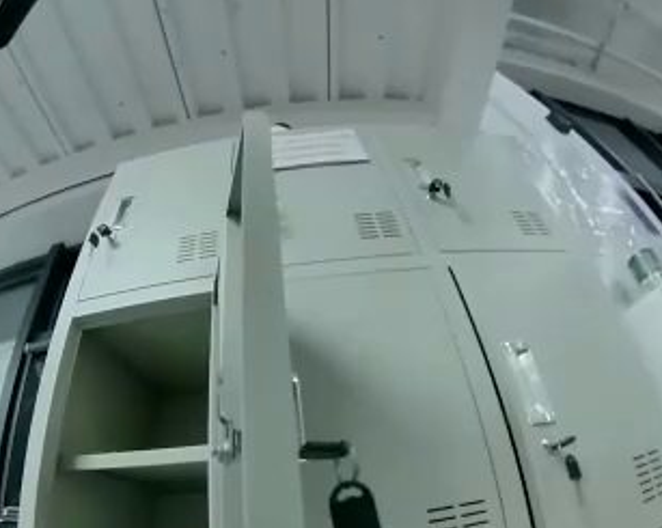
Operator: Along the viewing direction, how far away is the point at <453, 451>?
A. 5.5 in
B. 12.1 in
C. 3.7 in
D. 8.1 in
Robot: B.
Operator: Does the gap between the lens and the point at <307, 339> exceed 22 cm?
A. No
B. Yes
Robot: B.
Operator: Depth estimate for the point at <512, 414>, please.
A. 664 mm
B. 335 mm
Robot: B.
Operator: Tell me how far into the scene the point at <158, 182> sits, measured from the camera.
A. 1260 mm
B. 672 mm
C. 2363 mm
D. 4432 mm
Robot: B.
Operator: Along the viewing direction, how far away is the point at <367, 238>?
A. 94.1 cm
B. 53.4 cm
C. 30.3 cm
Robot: B.
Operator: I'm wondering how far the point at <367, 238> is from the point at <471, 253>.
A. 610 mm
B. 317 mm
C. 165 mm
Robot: C.
